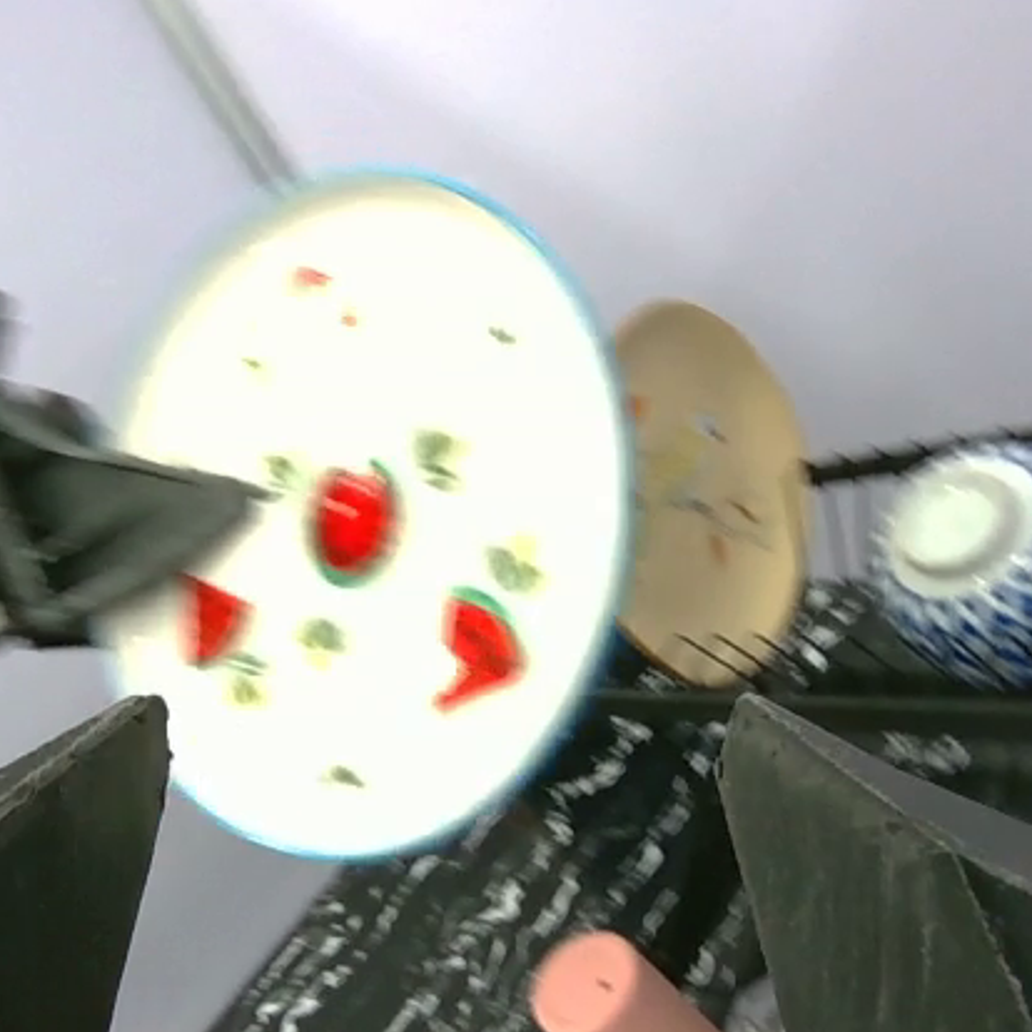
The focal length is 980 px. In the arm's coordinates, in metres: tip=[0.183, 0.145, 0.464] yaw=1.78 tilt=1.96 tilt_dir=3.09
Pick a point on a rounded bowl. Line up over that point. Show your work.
Rounded bowl: pixel (998, 564)
Where the gripper would land: below the image
Gap right in the image ~ 0.156 m
Gap up in the image ~ 0.243 m
Image right, in the arm's axes = (cos(yaw), sin(yaw)) = (cos(1.78), sin(1.78)) = (-0.208, 0.978)
Image up, in the arm's axes = (-sin(yaw), cos(yaw)) = (-0.978, -0.208)
Move = gap right * image right + gap up * image up = 0.156 * (-0.208, 0.978) + 0.243 * (-0.978, -0.208) = (-0.270, 0.102) m
New position = tip + move = (0.183, 0.145) + (-0.270, 0.102) = (-0.087, 0.247) m
Length of the move = sqrt((-0.270)**2 + 0.102**2) = 0.289 m
Lined up already (within 0.02 m)? 0.289 >= 0.02, so no
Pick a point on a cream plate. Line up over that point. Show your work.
Cream plate: pixel (711, 489)
Where the gripper would land: below the image
Gap right in the image ~ 0.079 m
Gap up in the image ~ 0.392 m
Image right, in the arm's axes = (cos(yaw), sin(yaw)) = (cos(1.78), sin(1.78)) = (-0.208, 0.978)
Image up, in the arm's axes = (-sin(yaw), cos(yaw)) = (-0.978, -0.208)
Move = gap right * image right + gap up * image up = 0.079 * (-0.208, 0.978) + 0.392 * (-0.978, -0.208) = (-0.400, -0.004) m
New position = tip + move = (0.183, 0.145) + (-0.400, -0.004) = (-0.217, 0.141) m
Length of the move = sqrt((-0.400)**2 + (-0.004)**2) = 0.400 m
Lined up already (within 0.02 m)? 0.400 >= 0.02, so no
